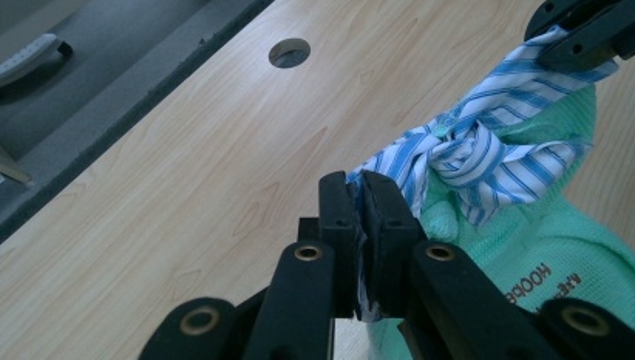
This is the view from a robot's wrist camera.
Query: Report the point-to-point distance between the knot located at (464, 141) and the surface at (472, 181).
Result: 0.016 m
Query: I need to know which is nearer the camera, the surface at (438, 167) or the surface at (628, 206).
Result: the surface at (438, 167)
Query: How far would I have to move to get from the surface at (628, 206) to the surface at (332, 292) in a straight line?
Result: 0.288 m
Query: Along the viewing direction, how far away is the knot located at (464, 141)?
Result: 0.104 m
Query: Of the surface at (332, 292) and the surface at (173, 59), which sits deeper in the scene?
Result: the surface at (173, 59)
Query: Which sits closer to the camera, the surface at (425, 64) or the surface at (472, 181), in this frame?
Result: the surface at (472, 181)
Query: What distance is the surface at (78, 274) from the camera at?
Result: 0.294 m
